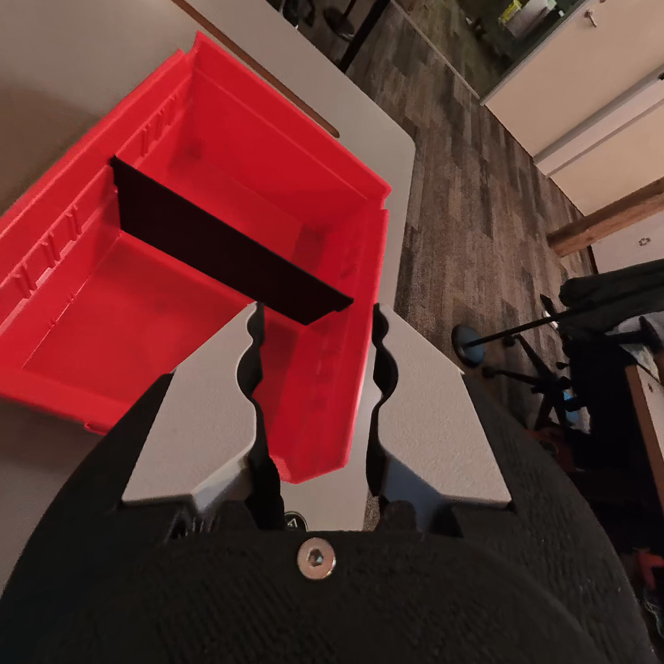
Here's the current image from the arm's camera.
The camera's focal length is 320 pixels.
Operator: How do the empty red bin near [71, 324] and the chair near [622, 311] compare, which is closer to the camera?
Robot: the empty red bin
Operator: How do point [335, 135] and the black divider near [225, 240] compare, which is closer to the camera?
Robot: the black divider near [225, 240]
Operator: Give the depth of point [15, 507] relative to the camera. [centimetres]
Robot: 18 centimetres
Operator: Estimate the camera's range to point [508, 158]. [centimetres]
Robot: 333 centimetres
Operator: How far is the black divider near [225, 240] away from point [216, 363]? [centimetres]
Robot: 18 centimetres
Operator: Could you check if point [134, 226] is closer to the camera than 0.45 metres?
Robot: yes
